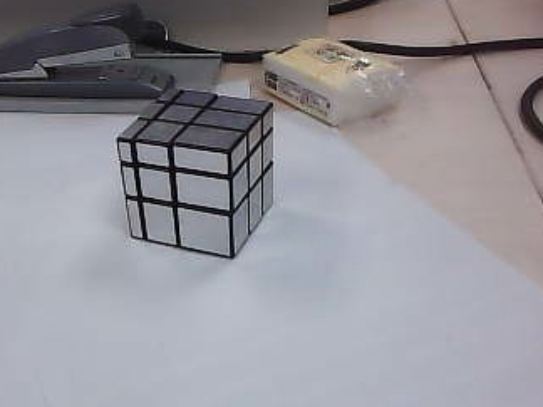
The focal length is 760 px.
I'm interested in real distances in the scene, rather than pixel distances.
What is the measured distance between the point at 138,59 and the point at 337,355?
0.31 meters

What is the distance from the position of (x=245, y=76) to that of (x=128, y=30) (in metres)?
0.09

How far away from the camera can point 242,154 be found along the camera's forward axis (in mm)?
348

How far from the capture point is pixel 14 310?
0.33 meters

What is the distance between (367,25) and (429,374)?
0.39 meters

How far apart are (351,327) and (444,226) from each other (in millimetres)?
90

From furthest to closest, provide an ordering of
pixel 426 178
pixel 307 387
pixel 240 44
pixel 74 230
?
pixel 240 44 > pixel 426 178 > pixel 74 230 > pixel 307 387

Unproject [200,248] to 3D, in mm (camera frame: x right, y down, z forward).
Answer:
(-34, 22, 366)

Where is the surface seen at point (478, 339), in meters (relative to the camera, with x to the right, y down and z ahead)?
(0.083, 0.055, 0.318)

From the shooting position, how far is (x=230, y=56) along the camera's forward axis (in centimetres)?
57.0

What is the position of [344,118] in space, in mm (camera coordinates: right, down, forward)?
(44, -52, 478)

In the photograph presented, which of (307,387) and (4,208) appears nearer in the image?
(307,387)

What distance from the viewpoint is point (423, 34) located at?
2.005 feet

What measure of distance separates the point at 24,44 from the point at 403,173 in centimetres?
26.9

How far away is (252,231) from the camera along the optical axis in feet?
1.24

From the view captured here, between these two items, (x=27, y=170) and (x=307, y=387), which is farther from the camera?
(x=27, y=170)

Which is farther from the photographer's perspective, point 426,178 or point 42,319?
point 426,178

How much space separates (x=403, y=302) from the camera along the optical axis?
0.34 m

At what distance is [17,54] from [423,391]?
361 millimetres

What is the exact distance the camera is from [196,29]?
0.58 meters

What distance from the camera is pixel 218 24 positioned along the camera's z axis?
576 millimetres

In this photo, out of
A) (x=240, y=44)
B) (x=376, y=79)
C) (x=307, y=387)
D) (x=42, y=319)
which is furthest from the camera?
(x=240, y=44)

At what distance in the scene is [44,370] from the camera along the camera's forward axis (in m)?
0.30
